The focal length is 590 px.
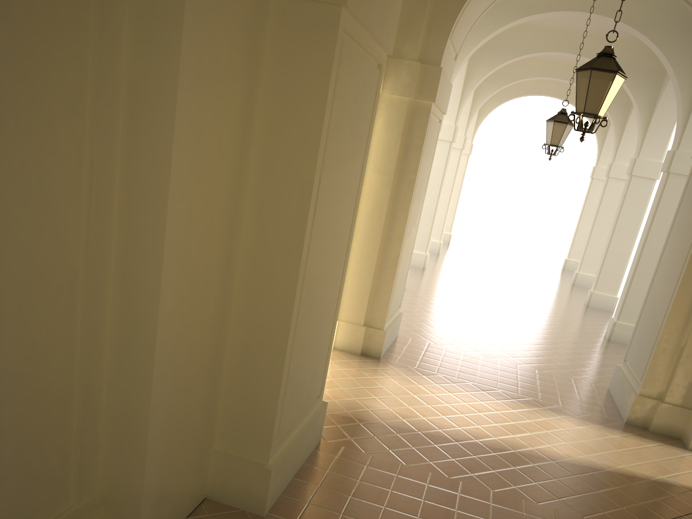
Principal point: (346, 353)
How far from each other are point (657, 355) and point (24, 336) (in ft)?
24.8

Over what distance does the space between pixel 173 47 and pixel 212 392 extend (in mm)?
2274

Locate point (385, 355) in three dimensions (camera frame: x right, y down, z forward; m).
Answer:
(0.60, 0.03, 8.97)

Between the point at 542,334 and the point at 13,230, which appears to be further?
the point at 542,334

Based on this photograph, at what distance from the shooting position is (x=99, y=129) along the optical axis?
2884mm

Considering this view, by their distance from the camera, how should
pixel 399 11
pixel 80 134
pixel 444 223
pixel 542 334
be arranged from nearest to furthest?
pixel 80 134 < pixel 399 11 < pixel 542 334 < pixel 444 223

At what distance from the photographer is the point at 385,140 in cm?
790

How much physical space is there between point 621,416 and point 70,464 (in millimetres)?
7370

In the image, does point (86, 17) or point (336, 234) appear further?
point (336, 234)

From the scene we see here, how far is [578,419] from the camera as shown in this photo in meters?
7.90

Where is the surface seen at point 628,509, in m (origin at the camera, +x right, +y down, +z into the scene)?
(2.77, 1.53, 5.82)

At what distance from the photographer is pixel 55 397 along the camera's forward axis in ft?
10.3

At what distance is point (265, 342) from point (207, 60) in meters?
1.87

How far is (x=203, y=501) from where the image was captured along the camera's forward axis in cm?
466

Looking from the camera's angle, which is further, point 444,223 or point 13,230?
point 444,223

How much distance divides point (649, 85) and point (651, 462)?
11.8 meters

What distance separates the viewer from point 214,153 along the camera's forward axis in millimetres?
3422

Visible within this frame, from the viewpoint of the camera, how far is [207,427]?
436cm

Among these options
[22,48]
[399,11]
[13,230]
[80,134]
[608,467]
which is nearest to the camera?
[22,48]

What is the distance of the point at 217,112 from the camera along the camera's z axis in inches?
132

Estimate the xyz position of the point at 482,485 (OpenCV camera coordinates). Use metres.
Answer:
(1.32, 1.27, 5.73)

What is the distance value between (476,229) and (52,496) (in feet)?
109

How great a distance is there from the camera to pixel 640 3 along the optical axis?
11176 mm
